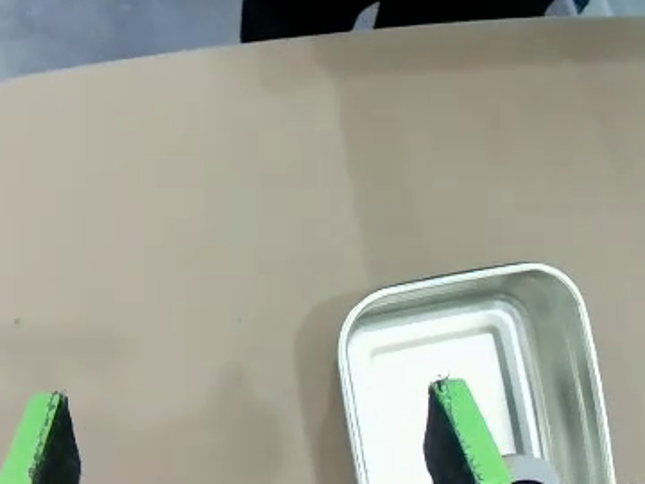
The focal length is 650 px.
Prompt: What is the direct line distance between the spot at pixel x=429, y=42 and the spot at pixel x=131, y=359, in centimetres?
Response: approx. 25.7 centimetres

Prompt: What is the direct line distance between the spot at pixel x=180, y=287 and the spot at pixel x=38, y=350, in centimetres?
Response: approx. 8.4 centimetres

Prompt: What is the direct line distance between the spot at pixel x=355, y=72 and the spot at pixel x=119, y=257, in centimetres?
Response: approx. 17.3 centimetres

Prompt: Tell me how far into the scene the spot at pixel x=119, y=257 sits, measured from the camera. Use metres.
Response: approx. 0.336 metres

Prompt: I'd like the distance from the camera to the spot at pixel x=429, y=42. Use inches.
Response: approx. 15.3 inches

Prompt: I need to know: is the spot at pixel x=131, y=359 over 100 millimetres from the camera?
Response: yes

